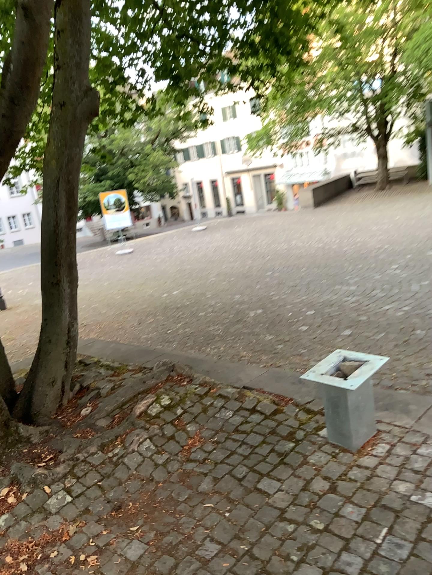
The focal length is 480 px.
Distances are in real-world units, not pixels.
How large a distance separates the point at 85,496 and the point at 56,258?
1.55 meters

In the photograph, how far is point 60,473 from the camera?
101 inches

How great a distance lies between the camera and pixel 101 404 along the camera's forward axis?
3215 mm

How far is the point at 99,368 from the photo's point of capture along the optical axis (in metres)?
3.85

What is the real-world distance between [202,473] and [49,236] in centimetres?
184

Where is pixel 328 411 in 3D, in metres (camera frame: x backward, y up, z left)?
(-2.47, -0.65, -0.58)

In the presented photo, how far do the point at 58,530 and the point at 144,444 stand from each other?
636 mm

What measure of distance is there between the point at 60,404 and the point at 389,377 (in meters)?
2.36

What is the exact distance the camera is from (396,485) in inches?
84.0

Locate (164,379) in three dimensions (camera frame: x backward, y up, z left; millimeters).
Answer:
(-3420, -670, 375)

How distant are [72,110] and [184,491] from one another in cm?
240

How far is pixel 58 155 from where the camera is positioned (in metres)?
3.17

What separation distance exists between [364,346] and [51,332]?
2.65m

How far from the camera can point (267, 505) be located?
7.02 ft

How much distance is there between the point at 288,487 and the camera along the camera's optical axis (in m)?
2.22

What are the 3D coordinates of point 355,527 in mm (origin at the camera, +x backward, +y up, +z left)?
(-1936, -979, -560)

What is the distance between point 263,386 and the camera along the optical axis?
130 inches

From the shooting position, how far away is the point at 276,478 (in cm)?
229
